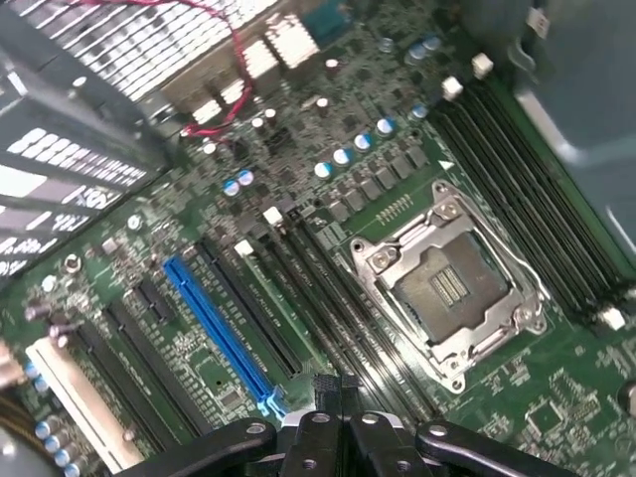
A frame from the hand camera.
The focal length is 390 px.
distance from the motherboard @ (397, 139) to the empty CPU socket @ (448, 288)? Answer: 88 millimetres.
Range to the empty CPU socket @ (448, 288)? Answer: 218 millimetres.
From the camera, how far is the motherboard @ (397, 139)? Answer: 220 millimetres.
